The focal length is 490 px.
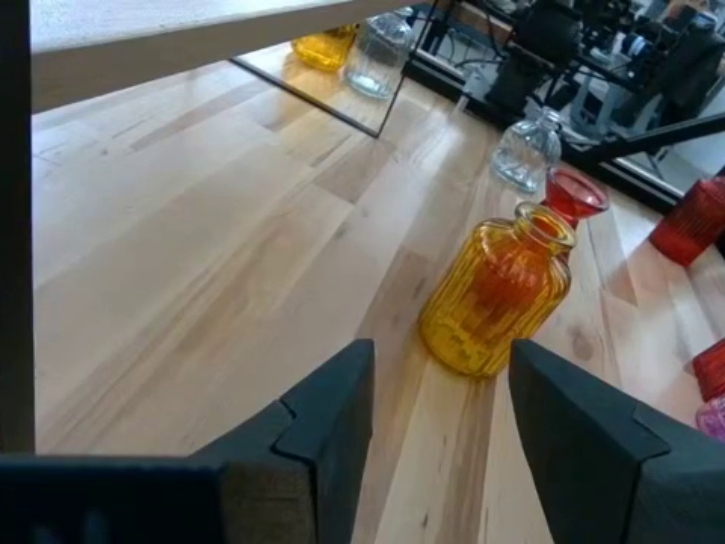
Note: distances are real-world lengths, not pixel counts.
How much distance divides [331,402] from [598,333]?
0.35 m

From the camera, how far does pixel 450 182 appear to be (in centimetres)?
47.3

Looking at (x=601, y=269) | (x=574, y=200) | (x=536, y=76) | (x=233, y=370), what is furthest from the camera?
(x=536, y=76)

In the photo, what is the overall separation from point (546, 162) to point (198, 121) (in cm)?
36.0

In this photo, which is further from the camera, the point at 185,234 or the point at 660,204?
the point at 660,204

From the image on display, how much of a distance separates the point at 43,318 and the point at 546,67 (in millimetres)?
622

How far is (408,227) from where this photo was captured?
380 millimetres

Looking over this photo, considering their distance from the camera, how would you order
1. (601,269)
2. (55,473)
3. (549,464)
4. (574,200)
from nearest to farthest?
(55,473)
(549,464)
(574,200)
(601,269)

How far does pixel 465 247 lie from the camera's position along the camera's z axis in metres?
0.26

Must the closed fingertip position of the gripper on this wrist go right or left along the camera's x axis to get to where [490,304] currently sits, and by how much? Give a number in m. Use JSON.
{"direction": "right", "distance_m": 0.047}

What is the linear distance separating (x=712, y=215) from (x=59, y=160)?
59.9cm

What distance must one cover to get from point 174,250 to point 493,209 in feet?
0.98

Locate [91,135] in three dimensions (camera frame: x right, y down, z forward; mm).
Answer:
(-169, -86, 321)

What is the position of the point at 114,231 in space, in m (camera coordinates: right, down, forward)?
(-0.129, -0.021, 0.267)

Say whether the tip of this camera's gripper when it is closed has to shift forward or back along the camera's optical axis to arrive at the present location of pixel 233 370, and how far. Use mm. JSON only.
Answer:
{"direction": "forward", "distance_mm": 121}

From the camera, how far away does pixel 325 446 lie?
6.2 cm

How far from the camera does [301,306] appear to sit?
0.902 feet

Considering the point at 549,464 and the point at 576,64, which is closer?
the point at 549,464

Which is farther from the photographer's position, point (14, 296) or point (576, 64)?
point (576, 64)

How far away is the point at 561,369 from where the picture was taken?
0.276ft

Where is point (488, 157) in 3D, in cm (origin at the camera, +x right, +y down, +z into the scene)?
(14.9, -13.4, 56.6)

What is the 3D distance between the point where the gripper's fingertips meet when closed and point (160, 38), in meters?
0.10

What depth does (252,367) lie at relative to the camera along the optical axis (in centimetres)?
23.4

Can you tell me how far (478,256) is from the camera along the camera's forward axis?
0.25m

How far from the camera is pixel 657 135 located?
614 millimetres

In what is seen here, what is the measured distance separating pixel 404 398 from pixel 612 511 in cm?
19.3

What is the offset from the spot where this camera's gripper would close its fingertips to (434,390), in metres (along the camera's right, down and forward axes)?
(0.019, 0.044, 0.155)
